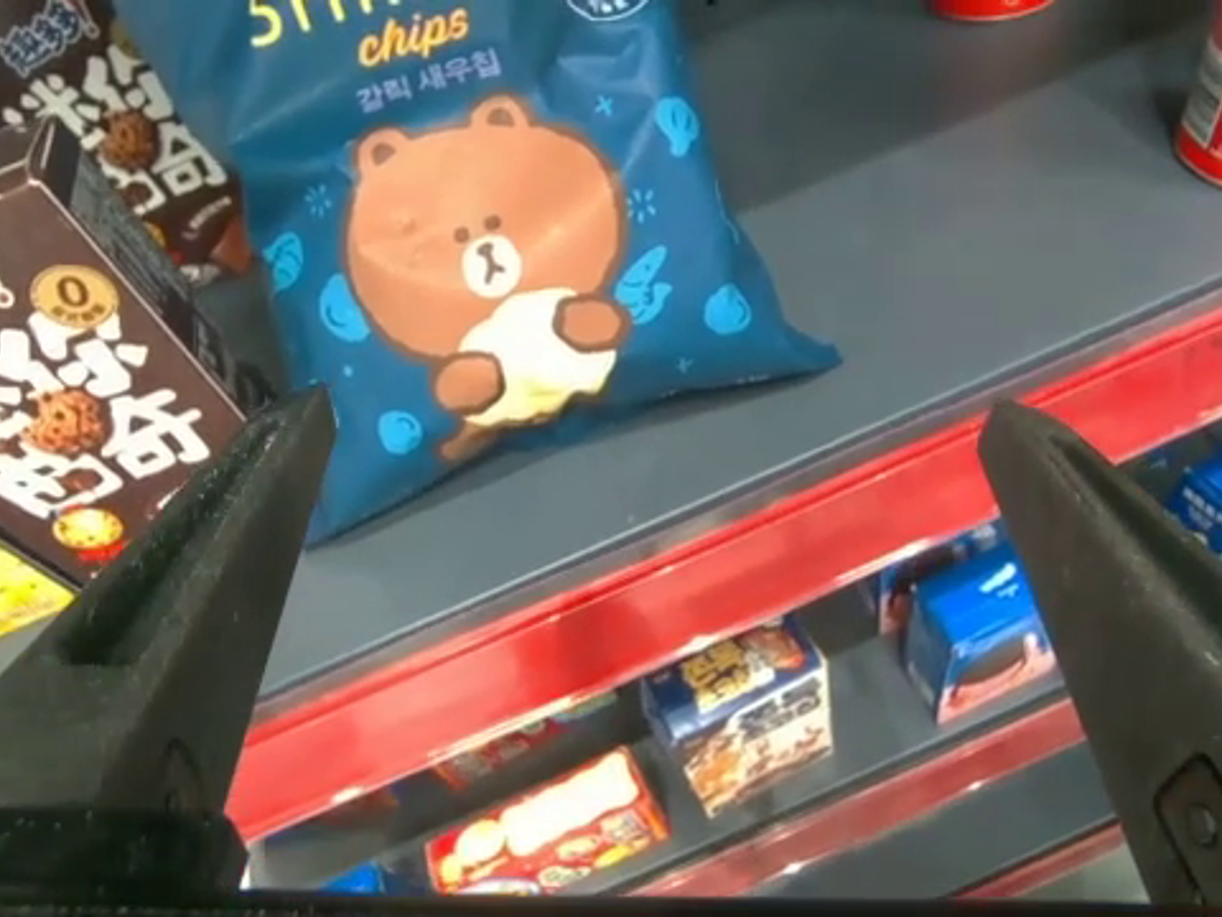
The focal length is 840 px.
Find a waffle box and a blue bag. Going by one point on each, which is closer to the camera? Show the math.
Waffle box: at (734, 704), depth ≈ 51.1 cm
Blue bag: at (520, 278), depth ≈ 25.1 cm
Compare the depths: 25.1 < 51.1
Answer: blue bag
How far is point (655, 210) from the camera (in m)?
0.253
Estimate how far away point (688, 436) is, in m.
0.304
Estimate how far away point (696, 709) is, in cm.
51.3
